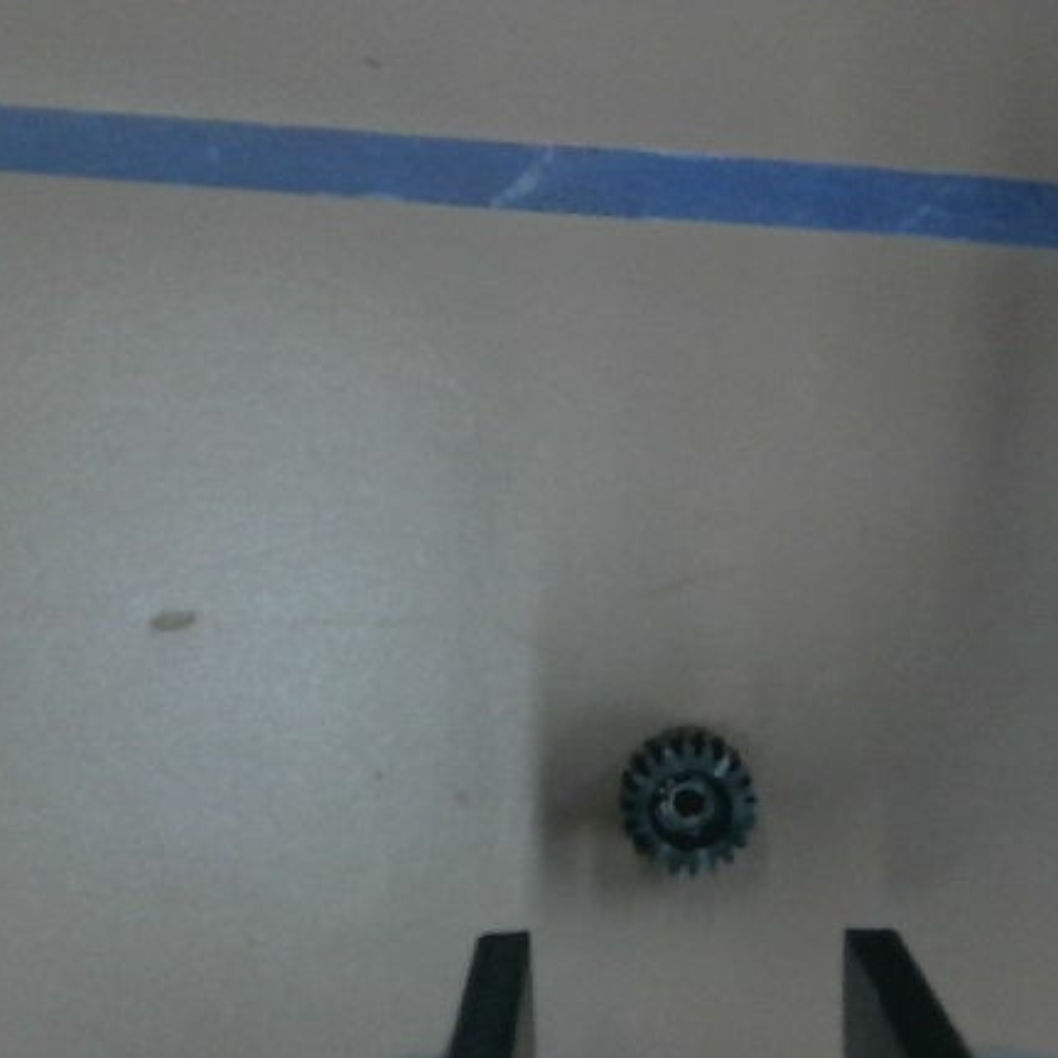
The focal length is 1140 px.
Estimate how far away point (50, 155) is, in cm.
17.7
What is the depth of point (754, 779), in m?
0.190
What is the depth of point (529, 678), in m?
0.188
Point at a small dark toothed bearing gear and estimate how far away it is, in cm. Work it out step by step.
Position in the image: (686, 799)
Opposite edges: (688, 727), (688, 870)
Apparent span = 870 − 727 = 143 px
Actual span ≈ 2.2 cm
Distance from the camera = focal length × actual span ÷ apparent span = 1140 × 2.2 ÷ 143 = 17.5 cm
